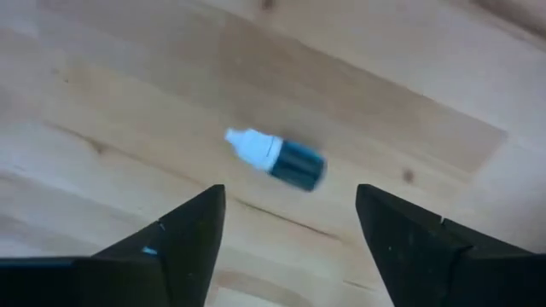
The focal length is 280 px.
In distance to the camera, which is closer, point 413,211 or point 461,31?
point 413,211

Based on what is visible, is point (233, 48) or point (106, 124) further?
point (106, 124)

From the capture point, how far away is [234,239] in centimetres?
17.9

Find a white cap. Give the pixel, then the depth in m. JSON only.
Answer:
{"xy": [254, 148], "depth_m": 0.137}

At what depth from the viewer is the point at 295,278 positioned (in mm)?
193

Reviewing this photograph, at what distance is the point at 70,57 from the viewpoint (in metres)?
0.129

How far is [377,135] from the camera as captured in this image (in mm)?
134

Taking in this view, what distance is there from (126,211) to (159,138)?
6.3 cm

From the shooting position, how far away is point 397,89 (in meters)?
0.122

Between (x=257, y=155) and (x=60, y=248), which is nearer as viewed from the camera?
(x=257, y=155)

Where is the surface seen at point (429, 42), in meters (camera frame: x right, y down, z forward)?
(0.064, -0.045, 0.111)

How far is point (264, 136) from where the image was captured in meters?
0.137

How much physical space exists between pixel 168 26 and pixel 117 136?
0.067m

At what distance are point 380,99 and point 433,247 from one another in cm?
7.4

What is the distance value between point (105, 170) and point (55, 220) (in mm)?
67

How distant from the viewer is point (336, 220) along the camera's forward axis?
6.43 inches

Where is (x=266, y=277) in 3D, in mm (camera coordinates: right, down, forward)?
(-4, 87, 196)

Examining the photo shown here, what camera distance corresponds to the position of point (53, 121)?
0.485ft
